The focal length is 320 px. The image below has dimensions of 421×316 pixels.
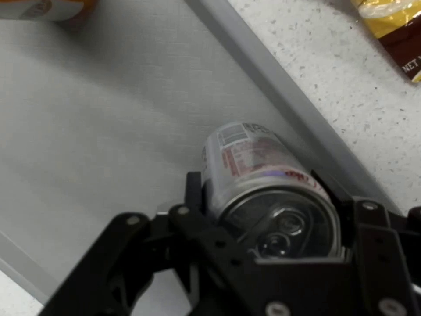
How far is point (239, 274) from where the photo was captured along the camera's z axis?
0.272 feet

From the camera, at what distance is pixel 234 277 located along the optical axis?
82 mm

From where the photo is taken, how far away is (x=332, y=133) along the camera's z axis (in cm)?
21.7

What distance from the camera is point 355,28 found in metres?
0.194

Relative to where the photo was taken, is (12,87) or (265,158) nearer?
(265,158)

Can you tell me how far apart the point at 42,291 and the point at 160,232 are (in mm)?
245

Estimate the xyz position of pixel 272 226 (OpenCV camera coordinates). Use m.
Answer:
(0.024, 0.026, 0.126)

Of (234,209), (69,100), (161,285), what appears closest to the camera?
(234,209)

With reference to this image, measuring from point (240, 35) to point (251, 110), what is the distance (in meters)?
0.048

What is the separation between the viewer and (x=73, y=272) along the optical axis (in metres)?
0.091

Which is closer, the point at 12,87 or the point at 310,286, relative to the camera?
the point at 310,286

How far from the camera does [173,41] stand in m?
0.206

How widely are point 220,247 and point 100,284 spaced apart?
0.035 metres

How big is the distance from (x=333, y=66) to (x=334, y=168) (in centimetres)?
6.8

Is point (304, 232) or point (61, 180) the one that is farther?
point (61, 180)

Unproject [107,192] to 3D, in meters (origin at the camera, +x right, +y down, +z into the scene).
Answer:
(-0.082, 0.028, 0.253)

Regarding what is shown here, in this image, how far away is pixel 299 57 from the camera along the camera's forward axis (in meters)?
0.204

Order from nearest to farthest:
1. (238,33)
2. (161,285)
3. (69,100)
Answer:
(238,33), (69,100), (161,285)

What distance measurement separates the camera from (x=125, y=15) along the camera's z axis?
0.666ft

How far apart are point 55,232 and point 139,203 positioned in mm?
87

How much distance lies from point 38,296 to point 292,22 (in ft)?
1.034

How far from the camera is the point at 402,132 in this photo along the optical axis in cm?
21.4

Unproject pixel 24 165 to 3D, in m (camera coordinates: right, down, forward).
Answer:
(-0.150, 0.006, 0.253)
